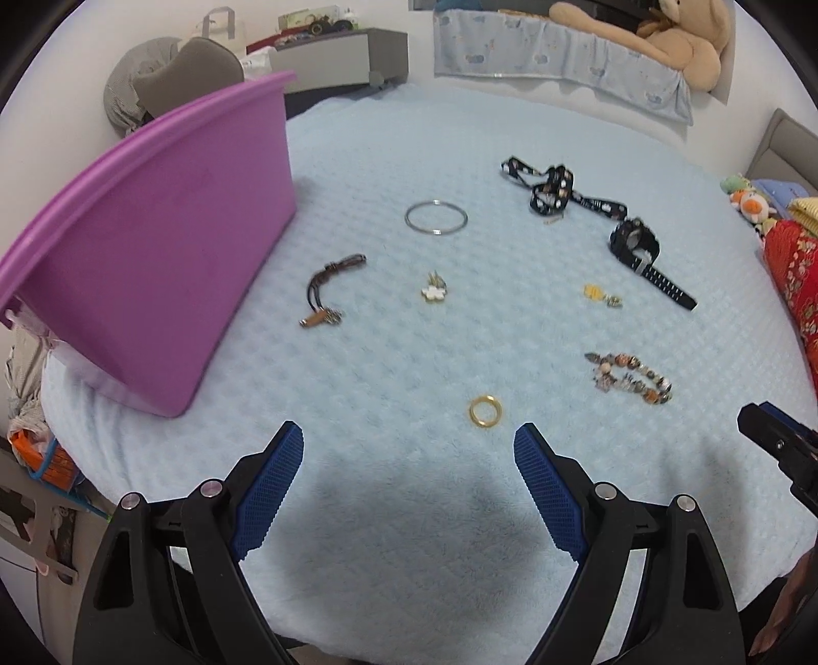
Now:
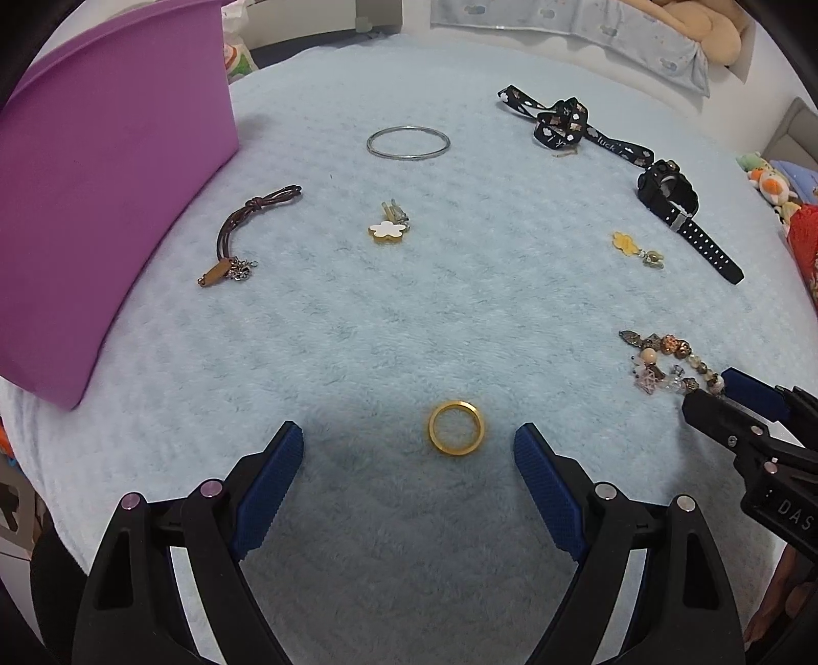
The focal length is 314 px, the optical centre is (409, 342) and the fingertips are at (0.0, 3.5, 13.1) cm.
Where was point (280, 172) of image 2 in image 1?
[341, 239]
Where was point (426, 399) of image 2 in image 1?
[467, 396]
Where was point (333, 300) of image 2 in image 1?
[403, 339]
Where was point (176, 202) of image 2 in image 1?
[254, 258]
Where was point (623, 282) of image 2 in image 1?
[591, 320]
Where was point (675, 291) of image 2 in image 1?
[631, 322]
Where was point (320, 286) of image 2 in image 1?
[393, 330]
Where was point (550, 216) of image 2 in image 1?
[540, 276]
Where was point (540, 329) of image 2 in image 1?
[532, 354]
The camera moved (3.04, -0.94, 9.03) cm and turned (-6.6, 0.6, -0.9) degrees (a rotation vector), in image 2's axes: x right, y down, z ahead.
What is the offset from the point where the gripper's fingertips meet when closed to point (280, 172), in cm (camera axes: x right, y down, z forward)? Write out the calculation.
Match in image 1: (341, 239)
Lens distortion: too large to triangulate
Depth ≈ 21.0 cm
Right of the camera ≈ -10.4 cm
Down from the camera ≈ -13.7 cm
Offset = (right, down, depth) - fingertips = (-10.4, -13.7, 21.0) - (0.0, 3.5, 13.1) = (-10.4, -17.2, 7.9) cm
If I closed now, would that point be between the fingertips? no
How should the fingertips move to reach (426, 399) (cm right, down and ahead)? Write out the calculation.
Match in image 1: (467, 396)
Lens distortion: small
With the camera's turn undone = (467, 396) rotated by (6.6, -0.6, 0.9) degrees = (462, 360)
Disparity in y = 360 - 399 = -39 px
Pixels from centre = 360 - 342 = 18 px
Depth = (focal length * move down - pixels from centre * move ahead) / disparity = (314 * (-0.94) - 18 * 9.03) / (-39) = (-295.16 - 162.54) / (-39) = -457.7 / (-39) = 11.7 cm
Right of the camera = (x - centre x) * depth / focal length = (426 - 409) * 11.7 / 314 = 0.6 cm
Down from the camera = (y - centre y) * depth / focal length = (399 - 342) * 11.7 / 314 = 2.1 cm
Offset = (right, down, depth) - fingertips = (0.6, 2.1, 11.7) - (0.0, 3.5, 13.1) = (0.6, -1.4, -1.4) cm
If I closed now, would that point be between the fingertips? maybe
